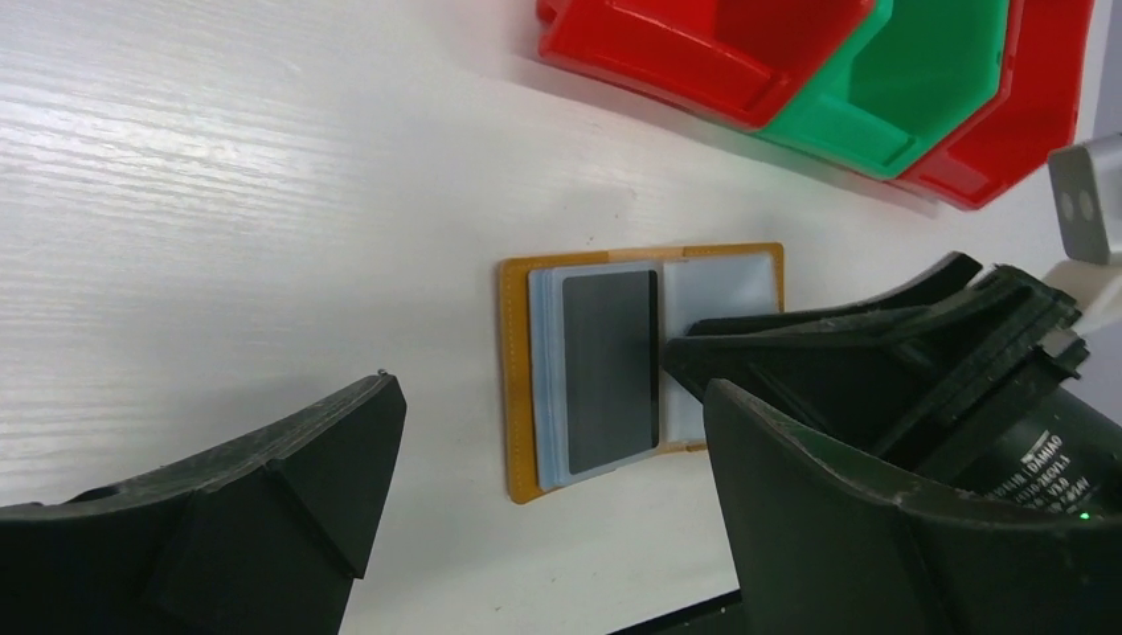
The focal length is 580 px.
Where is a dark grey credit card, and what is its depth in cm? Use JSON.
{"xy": [609, 300], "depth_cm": 25.2}
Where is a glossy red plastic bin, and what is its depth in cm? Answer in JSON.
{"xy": [723, 56], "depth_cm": 22.9}
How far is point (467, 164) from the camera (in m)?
0.22
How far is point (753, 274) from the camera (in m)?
0.30
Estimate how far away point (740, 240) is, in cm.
31.5
